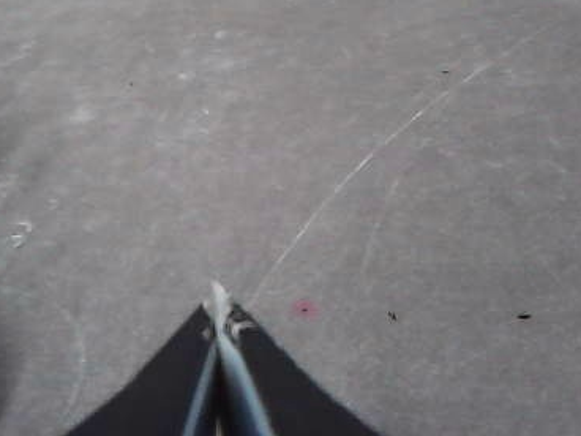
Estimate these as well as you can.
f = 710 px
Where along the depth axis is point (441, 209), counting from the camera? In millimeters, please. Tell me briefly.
Point (441, 209) appears at a camera distance of 372mm.

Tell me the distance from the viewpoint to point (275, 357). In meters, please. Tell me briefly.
The camera sees point (275, 357) at a depth of 0.107m.

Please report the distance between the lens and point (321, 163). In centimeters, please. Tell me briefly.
Point (321, 163) appears at a camera distance of 41.3cm.

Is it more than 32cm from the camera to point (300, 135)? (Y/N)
Y.

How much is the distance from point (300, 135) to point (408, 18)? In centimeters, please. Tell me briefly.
The Euclidean distance from point (300, 135) to point (408, 18) measures 21.3cm.

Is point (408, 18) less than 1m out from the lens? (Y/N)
Y.

